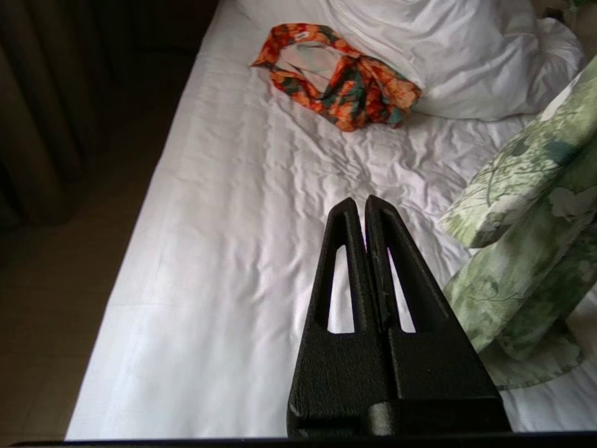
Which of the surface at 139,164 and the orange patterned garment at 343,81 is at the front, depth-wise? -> The orange patterned garment at 343,81.
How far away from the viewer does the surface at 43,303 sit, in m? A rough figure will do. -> 1.22 m.
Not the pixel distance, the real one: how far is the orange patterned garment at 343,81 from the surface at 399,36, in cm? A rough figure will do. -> 20 cm.
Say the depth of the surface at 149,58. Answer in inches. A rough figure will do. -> 85 in.
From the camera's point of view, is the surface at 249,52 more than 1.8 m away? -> No.
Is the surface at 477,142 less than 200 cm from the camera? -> Yes.
